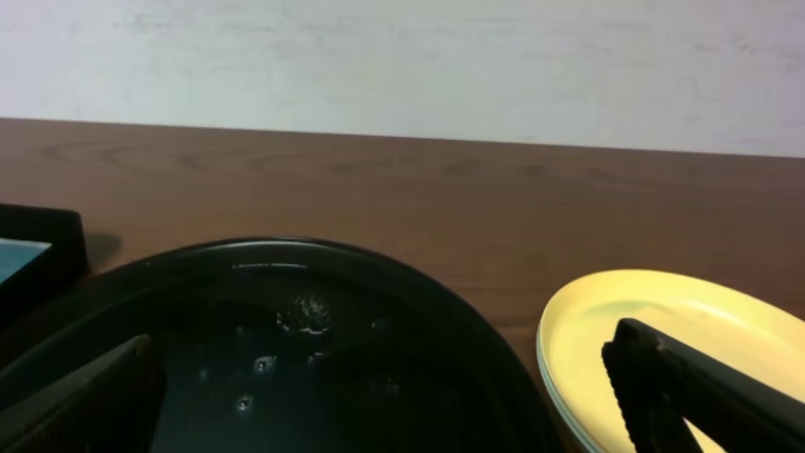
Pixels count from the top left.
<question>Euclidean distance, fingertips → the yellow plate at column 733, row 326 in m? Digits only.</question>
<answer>0.330</answer>
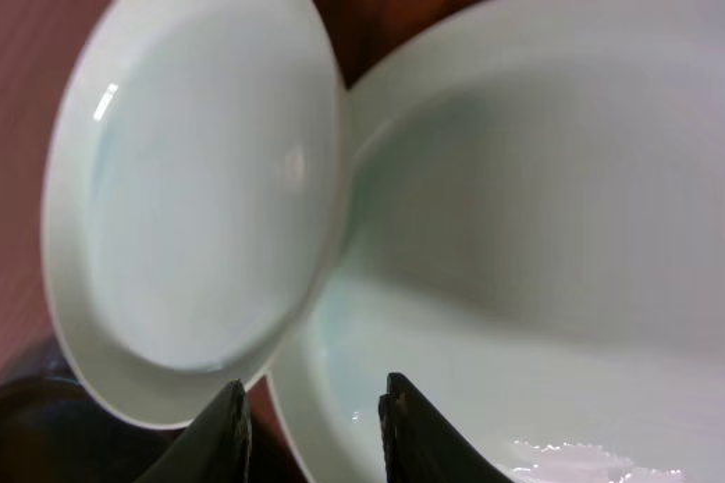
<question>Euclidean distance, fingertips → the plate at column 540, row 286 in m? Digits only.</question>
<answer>0.088</answer>
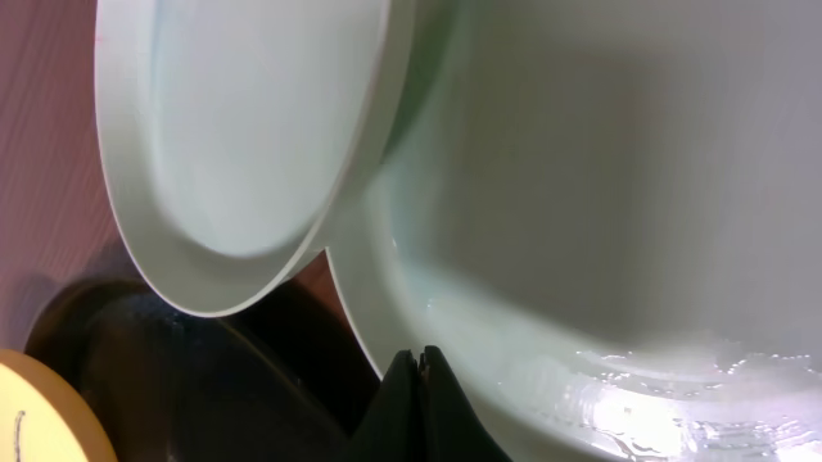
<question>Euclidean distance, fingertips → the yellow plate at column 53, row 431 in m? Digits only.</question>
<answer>0.268</answer>
